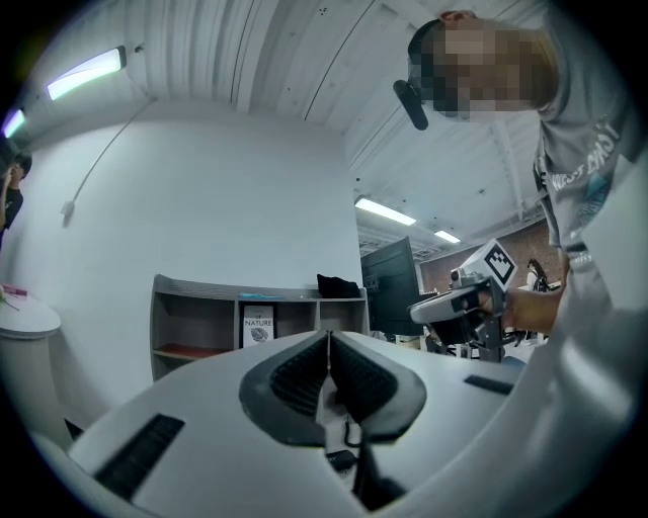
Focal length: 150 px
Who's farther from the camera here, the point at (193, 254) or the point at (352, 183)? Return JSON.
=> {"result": "point at (352, 183)"}
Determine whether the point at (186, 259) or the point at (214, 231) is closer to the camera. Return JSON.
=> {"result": "point at (186, 259)"}
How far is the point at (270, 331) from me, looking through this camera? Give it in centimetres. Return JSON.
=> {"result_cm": 56.2}
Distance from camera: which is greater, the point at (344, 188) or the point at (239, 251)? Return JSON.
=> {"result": "point at (344, 188)"}
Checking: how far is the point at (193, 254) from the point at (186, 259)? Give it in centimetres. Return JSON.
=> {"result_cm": 3.7}
